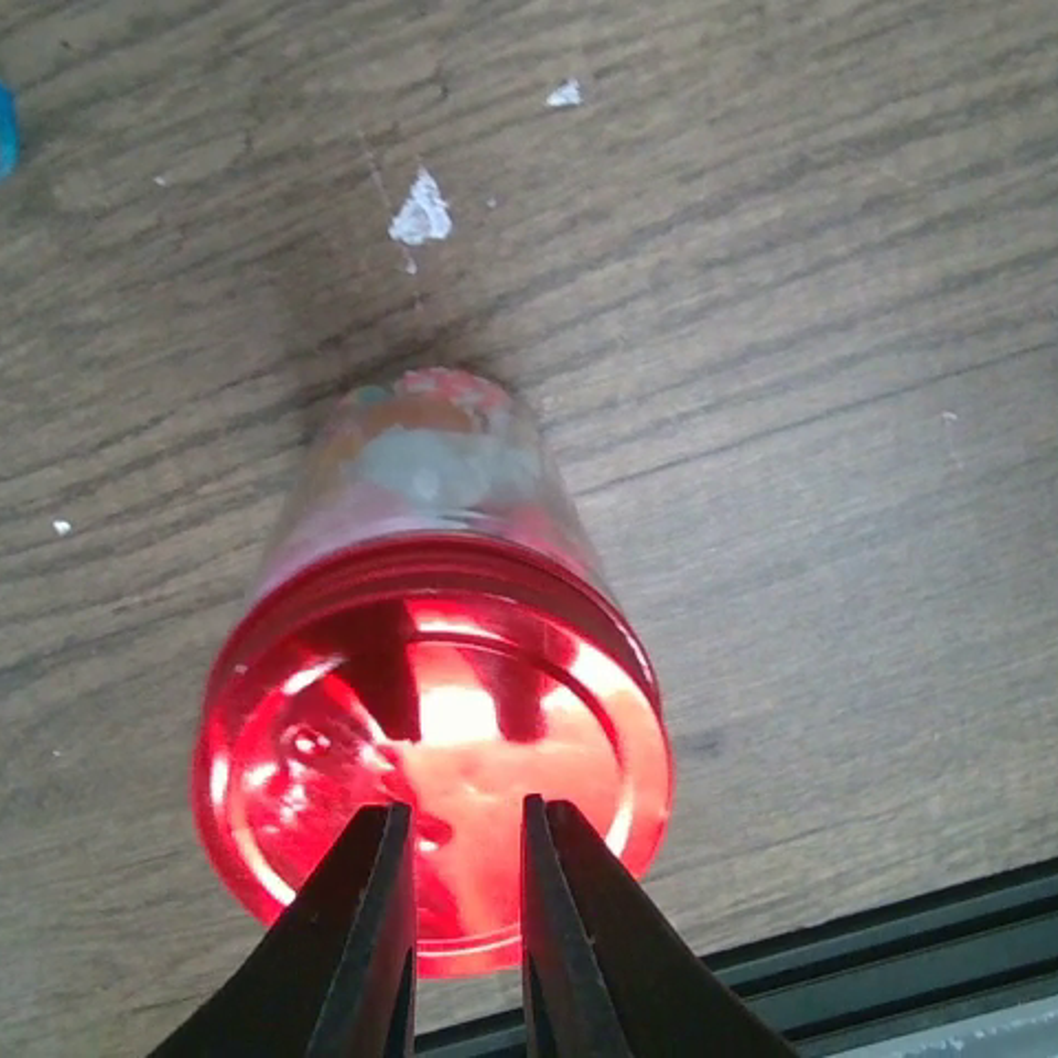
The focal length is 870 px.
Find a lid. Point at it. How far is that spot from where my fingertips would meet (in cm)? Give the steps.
Where the fingertips would meet: at (470, 851), depth ≈ 9.5 cm
Lid: at (448, 677), depth ≈ 10.3 cm
Forward = object depth - fingertip depth = 10.3 - 9.5 = 0.8 cm
Right of the fingertips ≈ -0.3 cm
Down from the fingertips ≈ -1.8 cm
Straight-line distance = √(forward² + right² + down²) = √(0.8² + (-0.3)² + (-1.8)²) = 2.0 cm
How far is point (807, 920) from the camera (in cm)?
29.2
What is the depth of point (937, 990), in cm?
30.5
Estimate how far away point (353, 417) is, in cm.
18.6
